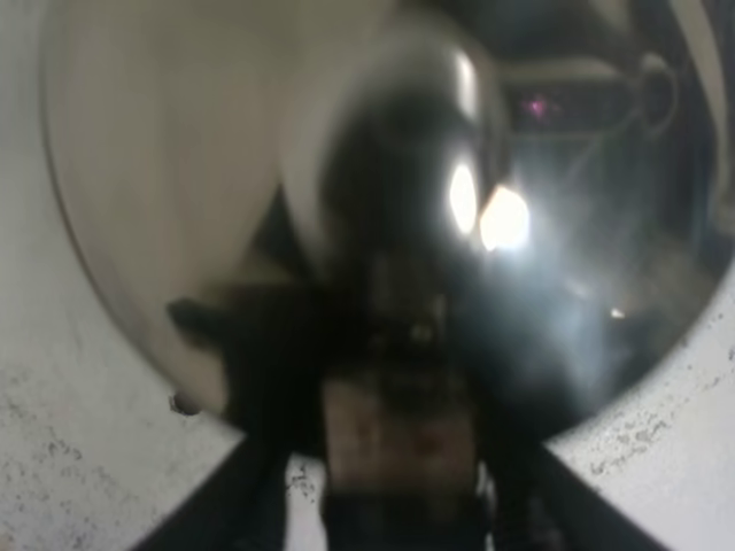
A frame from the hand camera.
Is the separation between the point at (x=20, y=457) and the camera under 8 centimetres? no
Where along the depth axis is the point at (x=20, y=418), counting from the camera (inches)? 7.0
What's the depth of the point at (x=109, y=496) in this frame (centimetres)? 18.2
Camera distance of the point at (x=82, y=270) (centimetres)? 17.0
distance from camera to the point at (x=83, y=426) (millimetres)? 178
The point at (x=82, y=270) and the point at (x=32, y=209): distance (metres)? 0.018
